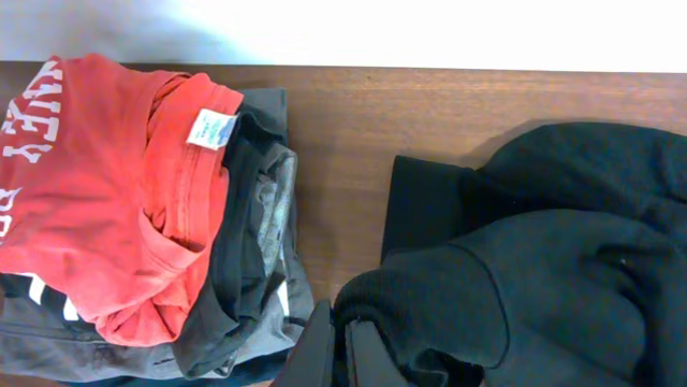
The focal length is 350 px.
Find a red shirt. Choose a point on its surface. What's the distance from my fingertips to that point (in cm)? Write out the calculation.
Where the fingertips would meet: pixel (341, 317), depth ≈ 9.5 cm
Red shirt: pixel (113, 189), depth ≈ 28.1 cm
Ahead = object depth − fingertip depth = 28.1 − 9.5 = 18.6 cm
Right of the fingertips ≈ -18.7 cm
Down from the fingertips ≈ -3.7 cm
Straight-line distance = √(ahead² + right² + down²) = √(18.6² + (-18.7)² + (-3.7)²) = 26.6 cm
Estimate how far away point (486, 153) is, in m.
0.371
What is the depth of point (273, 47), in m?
0.394
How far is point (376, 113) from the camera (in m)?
0.394
